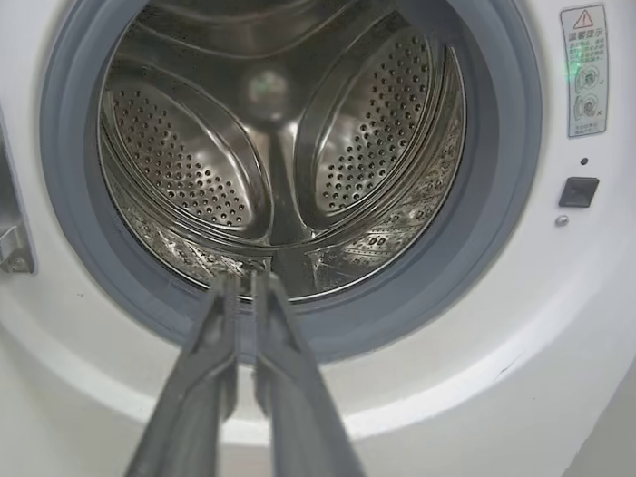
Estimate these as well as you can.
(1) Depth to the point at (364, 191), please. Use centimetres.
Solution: Roughly 74.7 centimetres.
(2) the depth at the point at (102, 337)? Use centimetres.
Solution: It's roughly 36.1 centimetres from the lens.
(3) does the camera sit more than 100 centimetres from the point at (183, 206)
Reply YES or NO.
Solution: NO
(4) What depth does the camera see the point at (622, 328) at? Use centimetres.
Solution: It's about 38.7 centimetres away.
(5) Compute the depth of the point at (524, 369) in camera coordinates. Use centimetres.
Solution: The depth is 39.4 centimetres.
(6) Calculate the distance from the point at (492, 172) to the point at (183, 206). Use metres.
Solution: It's about 0.520 metres.
